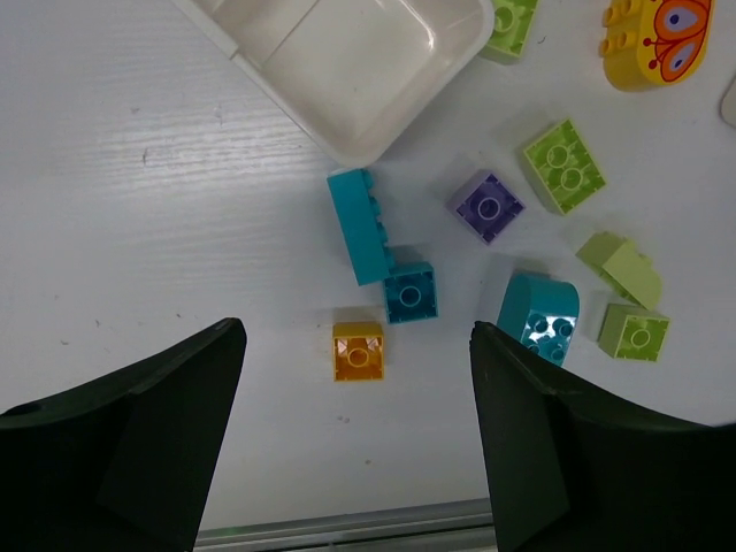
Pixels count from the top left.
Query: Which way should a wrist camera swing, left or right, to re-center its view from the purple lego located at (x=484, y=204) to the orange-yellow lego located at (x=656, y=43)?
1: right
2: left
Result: 1: right
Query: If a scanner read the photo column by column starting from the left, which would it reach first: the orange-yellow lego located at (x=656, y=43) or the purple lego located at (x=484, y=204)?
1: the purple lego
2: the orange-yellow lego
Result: 1: the purple lego
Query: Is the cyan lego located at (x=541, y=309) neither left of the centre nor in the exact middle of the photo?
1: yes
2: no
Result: 1: yes
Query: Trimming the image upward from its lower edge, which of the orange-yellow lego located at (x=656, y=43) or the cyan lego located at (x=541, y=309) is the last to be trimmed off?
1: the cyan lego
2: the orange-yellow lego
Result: 2: the orange-yellow lego
